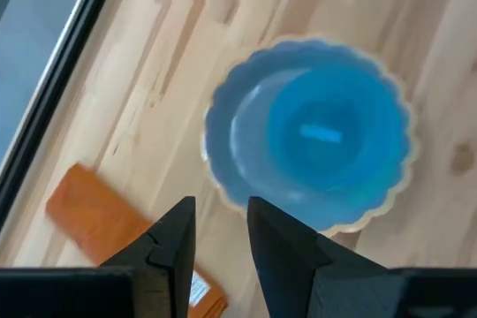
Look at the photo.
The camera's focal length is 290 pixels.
Which side of the fingers is the orange napkin at (91, 213) on, and how far over in centimetres?
14 cm left

What is the projected distance from the fingertips to the orange napkin at (91, 213) along the approach direction in centimetres?
approx. 20 cm

What vertical correction in the tool frame aligns the tool tip with the orange napkin at (91, 213) in centimetres?
12 cm down

